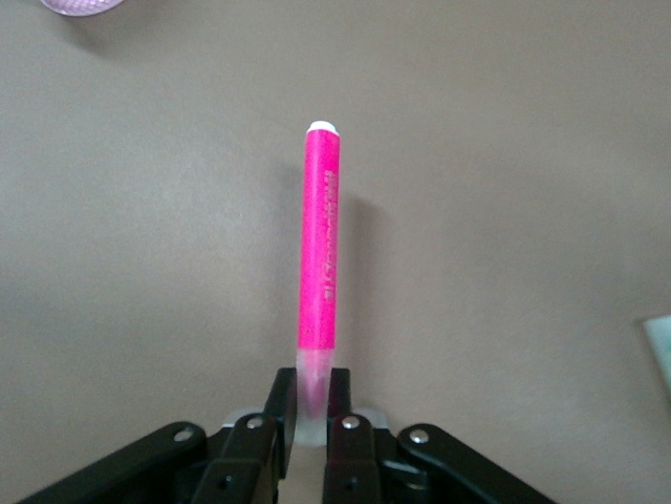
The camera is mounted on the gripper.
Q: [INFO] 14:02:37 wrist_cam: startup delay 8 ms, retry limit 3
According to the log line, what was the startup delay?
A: 8 ms
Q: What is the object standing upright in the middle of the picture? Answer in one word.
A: Marker
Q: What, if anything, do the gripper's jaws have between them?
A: The jaws are around the clear capped end of a bright pink pen.
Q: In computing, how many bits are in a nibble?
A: Four bits
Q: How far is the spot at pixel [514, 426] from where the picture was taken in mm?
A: 185 millimeters
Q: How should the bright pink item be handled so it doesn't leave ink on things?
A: Keep its cap pressed on firmly and grip it gently so the cap doesn't come off.
